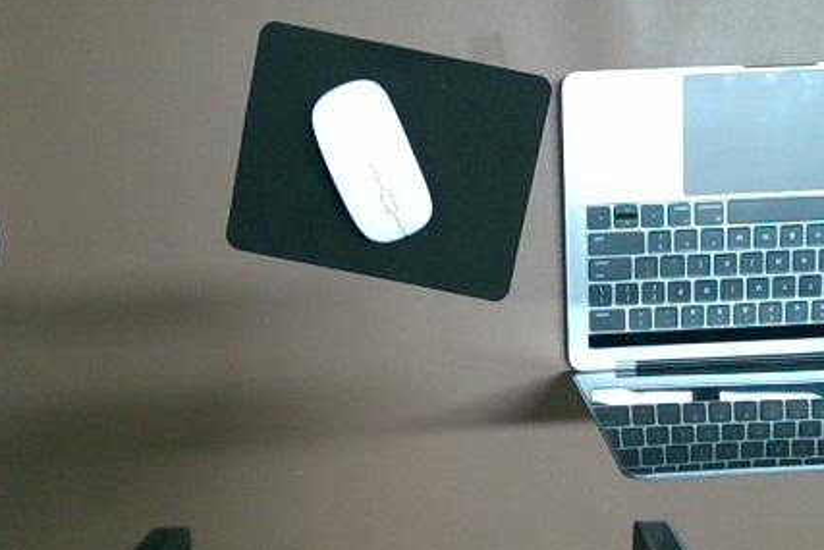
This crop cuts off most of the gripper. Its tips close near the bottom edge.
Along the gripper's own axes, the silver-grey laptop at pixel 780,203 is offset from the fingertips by 233 millimeters right, 70 millimeters up and 368 millimeters forward.
